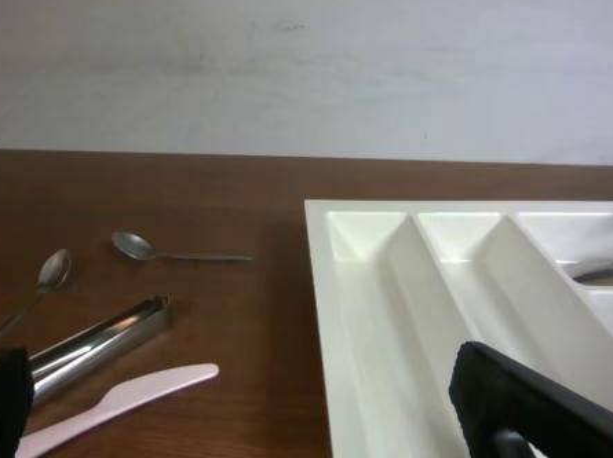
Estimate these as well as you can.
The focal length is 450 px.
1. Would the pale utensil @ (156, 384) have a bigger row number than the spoon @ (135, 246) in an image array where row 0 is the top?
Yes
2. Moving sideways at a steady speed, the spoon @ (135, 246) would exit the picture slowest by heading which way, right or left?
Right
3. Swiping the spoon @ (135, 246) away from the gripper: right or left, from the camera's view?
Left
